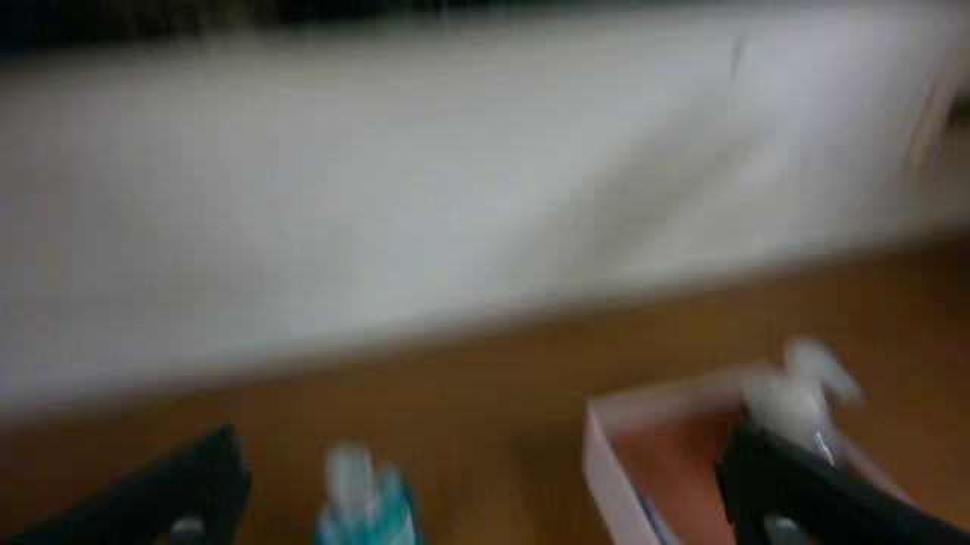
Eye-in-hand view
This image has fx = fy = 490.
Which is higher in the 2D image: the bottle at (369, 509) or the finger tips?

The finger tips

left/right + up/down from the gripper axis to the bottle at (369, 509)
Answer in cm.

Left: 8.0 cm, down: 22.1 cm

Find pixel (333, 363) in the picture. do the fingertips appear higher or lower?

Lower

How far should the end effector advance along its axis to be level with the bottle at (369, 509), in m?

0.160 m

